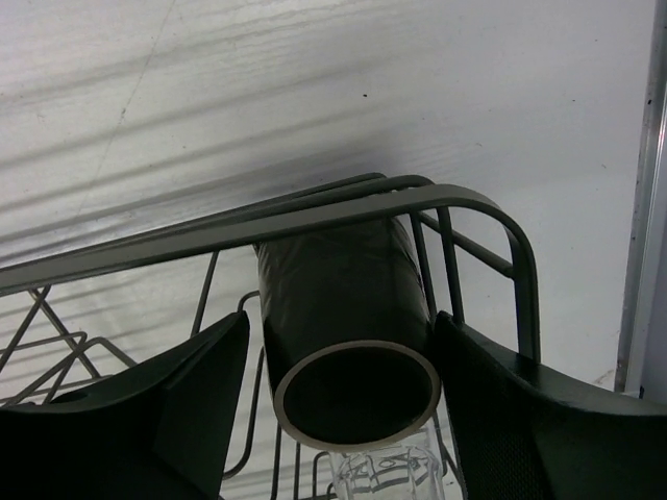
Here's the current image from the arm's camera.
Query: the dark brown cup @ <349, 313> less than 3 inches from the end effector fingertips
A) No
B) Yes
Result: B)
